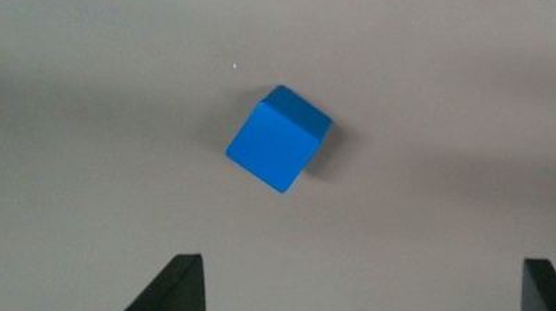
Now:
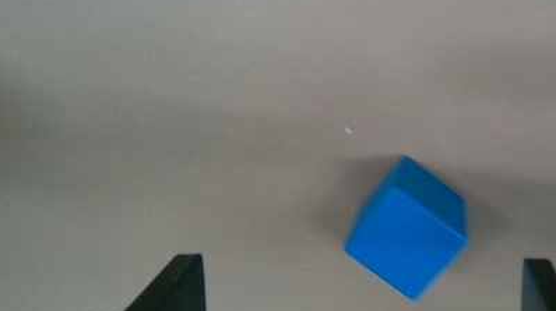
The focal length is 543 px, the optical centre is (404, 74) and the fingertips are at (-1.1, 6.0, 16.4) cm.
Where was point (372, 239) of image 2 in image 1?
[250, 146]
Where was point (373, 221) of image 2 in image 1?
[252, 133]
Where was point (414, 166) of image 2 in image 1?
[287, 92]
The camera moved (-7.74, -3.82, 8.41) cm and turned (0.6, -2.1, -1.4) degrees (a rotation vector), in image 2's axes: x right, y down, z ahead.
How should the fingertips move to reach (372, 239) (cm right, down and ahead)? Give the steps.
Match in image 1: (250, 146)
Lens distortion: small
With the camera's turn undone = (250, 146) rotated by (-0.6, 2.1, 1.4) degrees = (269, 148)
Parallax in x = 269 − 372 = -103 px
Pixels from centre = 269 − 404 = -135 px
Depth = (focal length × move right − pixels from centre × move ahead) / parallax = (543 × (-7.74) − (-135) × 8.41) / (-103) = (-4202.82 − (-1135.35)) / (-103) = -3067.47 / (-103) = 29.8 cm
Right of the camera = (x − centre x) × depth / focal length = (372 − 404) × 29.8 / 543 = -1.8 cm
Down from the camera = (y − centre y) × depth / focal length = (239 − 74) × 29.8 / 543 = 9.1 cm
Offset = (right, down, depth) − fingertips = (-1.8, 9.1, 29.8) − (-1.1, 6.0, 16.4) = (-0.7, 3.1, 13.4) cm
Is that point where the fingertips would close? no
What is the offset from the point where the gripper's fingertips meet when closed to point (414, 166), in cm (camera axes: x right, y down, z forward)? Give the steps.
Match in image 1: (287, 92)
Lens distortion: small
With the camera's turn undone = (287, 92) rotated by (-0.6, 2.1, 1.4) degrees = (307, 95)
Parallax in x = 307 − 414 = -107 px
Pixels from centre = 307 − 404 = -97 px
Depth = (focal length × move right − pixels from centre × move ahead) / parallax = (543 × (-7.74) − (-97) × 8.41) / (-107) = (-4202.82 − (-815.77)) / (-107) = -3387.05 / (-107) = 31.7 cm
Right of the camera = (x − centre x) × depth / focal length = (414 − 404) × 31.7 / 543 = 0.6 cm
Down from the camera = (y − centre y) × depth / focal length = (166 − 74) × 31.7 / 543 = 5.4 cm
Offset = (right, down, depth) − fingertips = (0.6, 5.4, 31.7) − (-1.1, 6.0, 16.4) = (1.7, -0.6, 15.3) cm
Is that point where the fingertips would close? no
